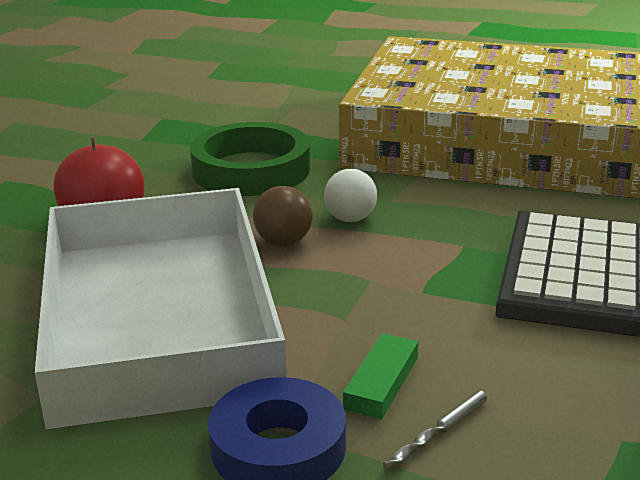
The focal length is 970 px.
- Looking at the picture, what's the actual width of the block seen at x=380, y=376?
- 25 mm
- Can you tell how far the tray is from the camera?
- 624 mm
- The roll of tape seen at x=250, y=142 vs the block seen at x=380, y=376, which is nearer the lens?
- the block
